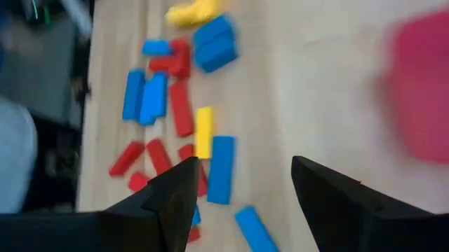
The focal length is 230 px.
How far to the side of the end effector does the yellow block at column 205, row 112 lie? 4.1 centimeters left
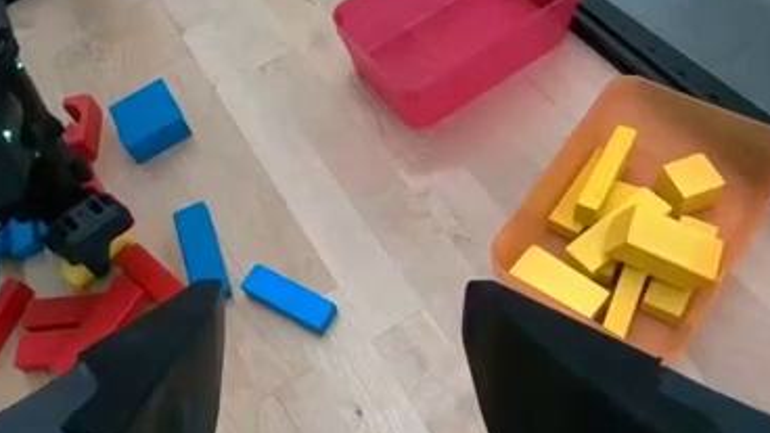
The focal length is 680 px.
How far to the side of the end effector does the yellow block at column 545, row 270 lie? 16.2 centimeters right
